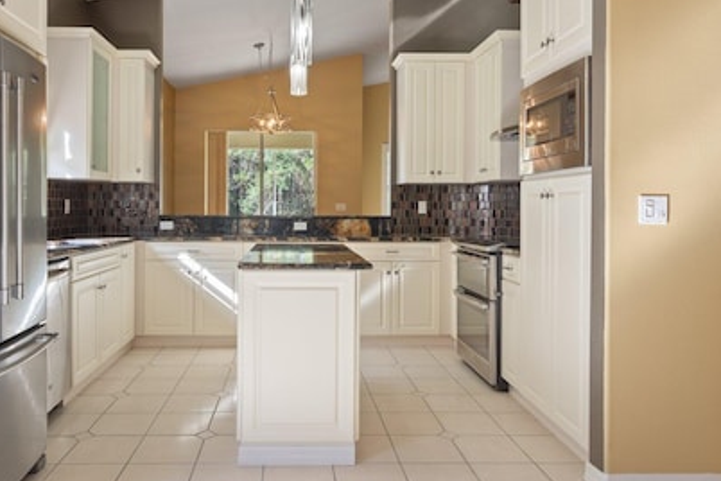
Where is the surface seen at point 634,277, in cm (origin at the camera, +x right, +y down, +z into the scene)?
(106, 14, 226)

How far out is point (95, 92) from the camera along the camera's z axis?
3.81 meters

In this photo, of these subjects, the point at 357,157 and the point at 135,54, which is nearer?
the point at 135,54

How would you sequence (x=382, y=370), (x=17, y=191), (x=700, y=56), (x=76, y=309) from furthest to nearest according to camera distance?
(x=382, y=370)
(x=76, y=309)
(x=700, y=56)
(x=17, y=191)

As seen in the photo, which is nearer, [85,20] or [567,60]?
[567,60]

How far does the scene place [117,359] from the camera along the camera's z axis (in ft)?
12.8

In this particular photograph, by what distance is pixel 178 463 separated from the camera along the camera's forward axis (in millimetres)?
2392

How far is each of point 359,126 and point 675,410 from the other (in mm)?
6950

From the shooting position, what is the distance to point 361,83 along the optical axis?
28.6 ft

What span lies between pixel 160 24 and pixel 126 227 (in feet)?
6.13

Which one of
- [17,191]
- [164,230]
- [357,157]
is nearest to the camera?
[17,191]

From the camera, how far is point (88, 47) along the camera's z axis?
3617mm

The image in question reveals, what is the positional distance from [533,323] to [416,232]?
7.00ft

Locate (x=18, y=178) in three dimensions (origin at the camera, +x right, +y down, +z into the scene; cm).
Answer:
(-129, -23, 190)

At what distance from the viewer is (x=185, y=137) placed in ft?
27.6

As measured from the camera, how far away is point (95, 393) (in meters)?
3.21

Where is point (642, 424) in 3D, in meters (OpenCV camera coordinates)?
(1.10, 0.72, 2.32)

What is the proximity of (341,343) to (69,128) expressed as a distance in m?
2.60

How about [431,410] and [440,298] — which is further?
[440,298]

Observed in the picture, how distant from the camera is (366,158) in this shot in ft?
31.2

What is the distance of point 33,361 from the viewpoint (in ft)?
6.80

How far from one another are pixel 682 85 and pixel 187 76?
705 centimetres

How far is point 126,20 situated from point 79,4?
40 centimetres
